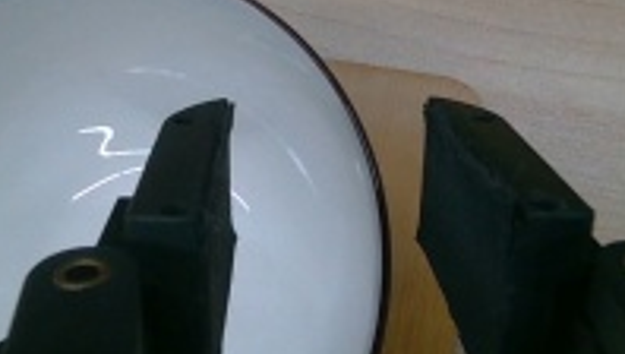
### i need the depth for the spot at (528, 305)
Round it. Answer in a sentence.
The depth of the spot at (528, 305) is 8 cm.

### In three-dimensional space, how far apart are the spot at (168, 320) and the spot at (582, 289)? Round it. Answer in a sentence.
The actual distance between the spot at (168, 320) and the spot at (582, 289) is close to 4 cm.

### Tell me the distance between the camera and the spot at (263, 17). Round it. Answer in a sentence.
The camera is separated from the spot at (263, 17) by 13 cm.

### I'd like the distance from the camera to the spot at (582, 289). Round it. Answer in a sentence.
From the lens, the spot at (582, 289) is about 8 cm away.

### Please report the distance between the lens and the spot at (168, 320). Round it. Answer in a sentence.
The range from the camera to the spot at (168, 320) is 8 cm.

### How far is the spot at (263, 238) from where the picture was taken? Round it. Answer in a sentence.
Looking through the camera, the spot at (263, 238) is about 18 cm away.

